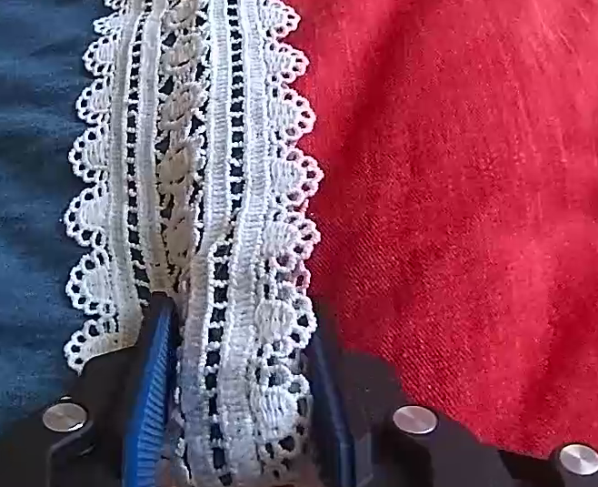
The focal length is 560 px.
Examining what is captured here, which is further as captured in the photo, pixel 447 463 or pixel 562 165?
pixel 562 165

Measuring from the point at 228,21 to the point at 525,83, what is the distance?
0.09 metres

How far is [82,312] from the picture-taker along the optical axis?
0.13 m

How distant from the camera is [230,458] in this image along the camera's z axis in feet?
0.33

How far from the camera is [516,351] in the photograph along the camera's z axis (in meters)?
0.11

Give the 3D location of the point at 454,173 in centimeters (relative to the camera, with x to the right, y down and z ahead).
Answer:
(3.8, -1.6, 13.2)

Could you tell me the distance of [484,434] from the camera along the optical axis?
0.342 ft

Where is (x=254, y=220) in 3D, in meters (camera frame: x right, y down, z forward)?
(-0.010, -0.005, 0.121)

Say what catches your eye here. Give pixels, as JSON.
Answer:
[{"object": "white lace cuff", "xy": [197, 123]}]

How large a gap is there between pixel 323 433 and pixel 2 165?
0.13 m

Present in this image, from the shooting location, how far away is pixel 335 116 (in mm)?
147

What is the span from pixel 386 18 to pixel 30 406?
0.15m

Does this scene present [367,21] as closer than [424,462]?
No

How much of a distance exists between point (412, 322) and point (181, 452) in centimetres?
5.4

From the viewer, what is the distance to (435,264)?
122 mm

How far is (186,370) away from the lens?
104mm

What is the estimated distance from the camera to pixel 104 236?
0.14 m

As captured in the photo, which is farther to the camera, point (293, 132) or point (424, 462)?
point (293, 132)
